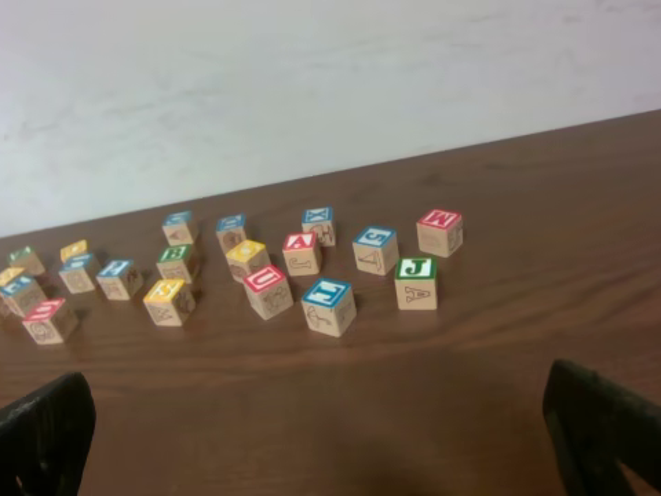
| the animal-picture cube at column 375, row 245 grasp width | 4 cm |
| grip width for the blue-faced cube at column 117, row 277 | 4 cm |
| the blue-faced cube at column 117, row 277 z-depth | 44 cm |
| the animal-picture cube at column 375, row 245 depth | 39 cm |
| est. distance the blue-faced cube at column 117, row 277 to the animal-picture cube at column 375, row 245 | 25 cm |
